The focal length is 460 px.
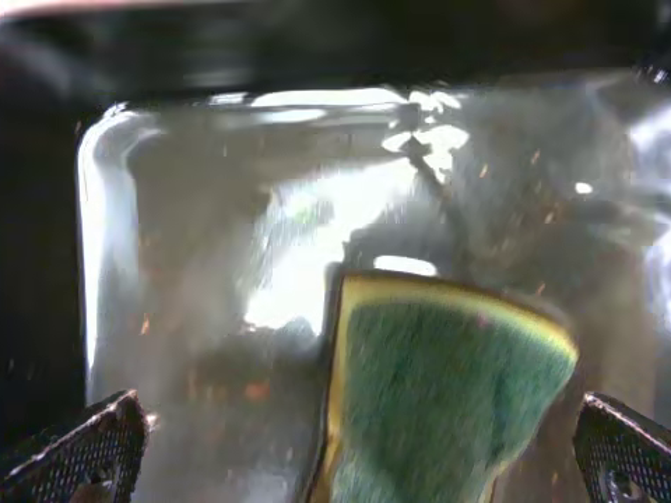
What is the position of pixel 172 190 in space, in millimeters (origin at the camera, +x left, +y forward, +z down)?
(46, 132, -17)

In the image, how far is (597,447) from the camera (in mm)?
84

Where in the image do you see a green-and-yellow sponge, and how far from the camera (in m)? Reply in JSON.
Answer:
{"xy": [453, 384], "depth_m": 0.108}

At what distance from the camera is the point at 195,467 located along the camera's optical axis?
130 mm

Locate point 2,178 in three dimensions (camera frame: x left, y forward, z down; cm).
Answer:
(8.1, 11.4, -1.8)

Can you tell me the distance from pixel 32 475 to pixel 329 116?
10.2cm

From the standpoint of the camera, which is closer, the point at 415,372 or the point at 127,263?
the point at 415,372

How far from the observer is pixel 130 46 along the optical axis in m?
0.110

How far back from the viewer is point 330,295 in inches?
4.99

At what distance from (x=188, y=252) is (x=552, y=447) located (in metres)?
0.114

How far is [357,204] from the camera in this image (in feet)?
0.415

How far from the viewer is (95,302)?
0.133 metres

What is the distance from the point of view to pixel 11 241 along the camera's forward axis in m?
0.116

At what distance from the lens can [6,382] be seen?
0.369 feet

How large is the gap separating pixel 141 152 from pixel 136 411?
0.242ft

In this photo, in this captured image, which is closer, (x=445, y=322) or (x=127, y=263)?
(x=445, y=322)
